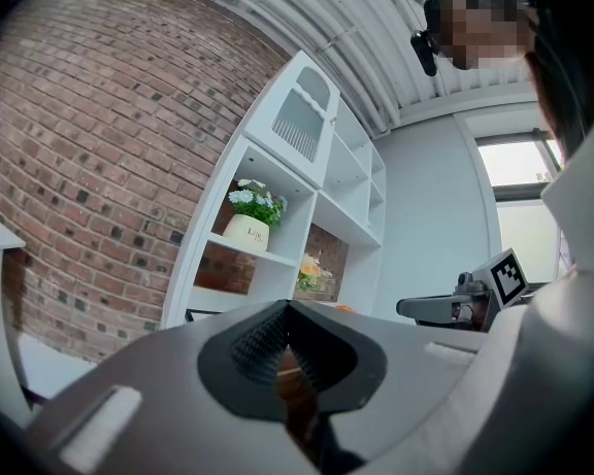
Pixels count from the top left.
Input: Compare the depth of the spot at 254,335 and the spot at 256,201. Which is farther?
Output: The spot at 256,201
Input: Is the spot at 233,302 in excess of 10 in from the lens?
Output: Yep
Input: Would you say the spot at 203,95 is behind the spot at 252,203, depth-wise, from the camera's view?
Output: Yep
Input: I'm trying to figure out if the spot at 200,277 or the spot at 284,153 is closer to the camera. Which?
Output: The spot at 284,153
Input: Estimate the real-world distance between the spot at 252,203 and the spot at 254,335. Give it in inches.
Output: 14.7 in
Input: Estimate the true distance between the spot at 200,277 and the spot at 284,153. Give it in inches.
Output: 21.1 in
